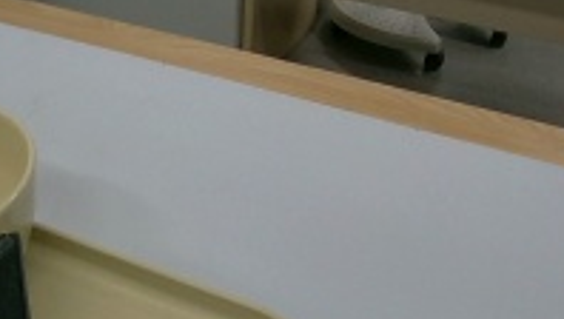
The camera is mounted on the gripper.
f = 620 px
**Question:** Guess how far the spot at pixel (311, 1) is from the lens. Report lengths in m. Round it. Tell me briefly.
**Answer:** The depth is 2.02 m.

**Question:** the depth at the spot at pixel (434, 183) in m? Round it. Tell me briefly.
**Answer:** That's 0.39 m.

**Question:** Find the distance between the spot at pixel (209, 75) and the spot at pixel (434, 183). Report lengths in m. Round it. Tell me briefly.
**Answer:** Just about 0.19 m.

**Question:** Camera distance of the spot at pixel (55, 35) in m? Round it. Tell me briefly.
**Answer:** Estimated at 0.57 m.

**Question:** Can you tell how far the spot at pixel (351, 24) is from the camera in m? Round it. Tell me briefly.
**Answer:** Maybe 1.93 m.

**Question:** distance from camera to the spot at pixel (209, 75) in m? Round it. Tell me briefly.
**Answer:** Looks like 0.48 m.

